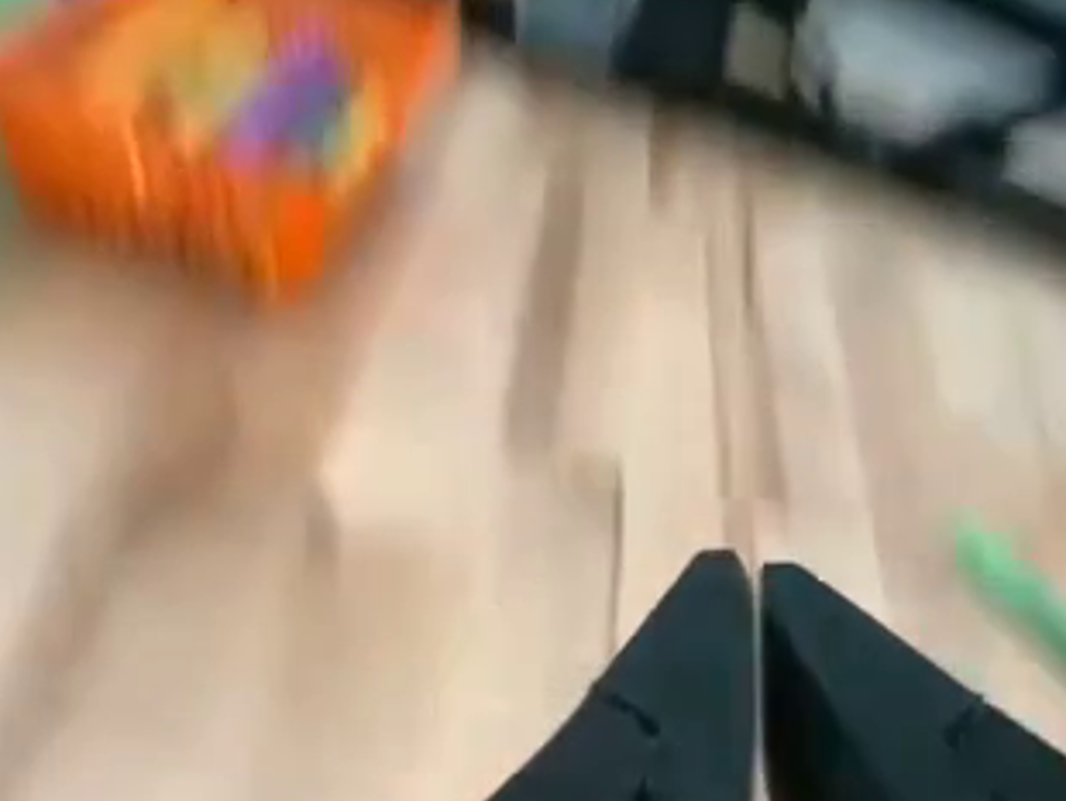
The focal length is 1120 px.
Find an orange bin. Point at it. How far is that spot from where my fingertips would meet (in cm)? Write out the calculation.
Where the fingertips would meet: at (766, 607), depth ≈ 11.0 cm
Orange bin: at (214, 91), depth ≈ 39.5 cm
Ahead = object depth - fingertip depth = 39.5 - 11.0 = 28.5 cm
Right of the fingertips ≈ -17.0 cm
Down from the fingertips ≈ -13.4 cm
Straight-line distance = √(ahead² + right² + down²) = √(28.5² + (-17.0)² + (-13.4)²) = 35.8 cm
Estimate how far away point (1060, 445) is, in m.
0.467
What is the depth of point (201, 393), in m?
0.317
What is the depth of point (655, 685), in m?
0.076
